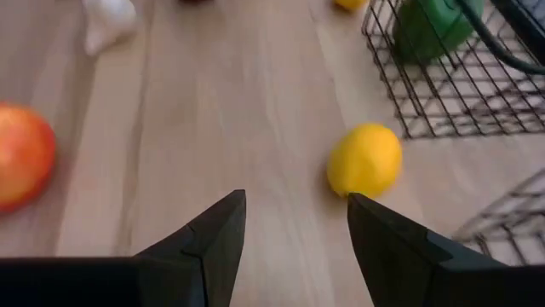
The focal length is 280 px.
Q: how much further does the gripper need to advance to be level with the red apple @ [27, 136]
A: It's 7.1 cm.
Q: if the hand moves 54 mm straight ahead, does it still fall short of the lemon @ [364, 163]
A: yes
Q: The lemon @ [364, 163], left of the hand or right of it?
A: Confirmed: right.
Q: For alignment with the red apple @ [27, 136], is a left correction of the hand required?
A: yes
